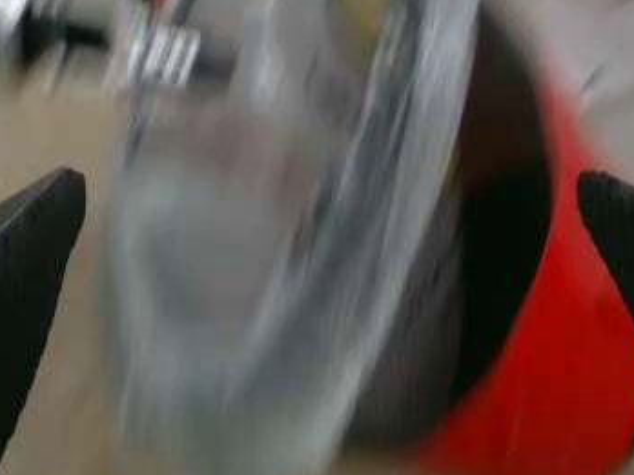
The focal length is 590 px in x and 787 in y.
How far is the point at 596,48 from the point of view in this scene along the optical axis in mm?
452

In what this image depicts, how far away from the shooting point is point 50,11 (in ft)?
1.067

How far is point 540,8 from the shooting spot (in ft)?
1.473

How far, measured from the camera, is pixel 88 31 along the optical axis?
323 mm

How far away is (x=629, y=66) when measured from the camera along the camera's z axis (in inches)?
17.76
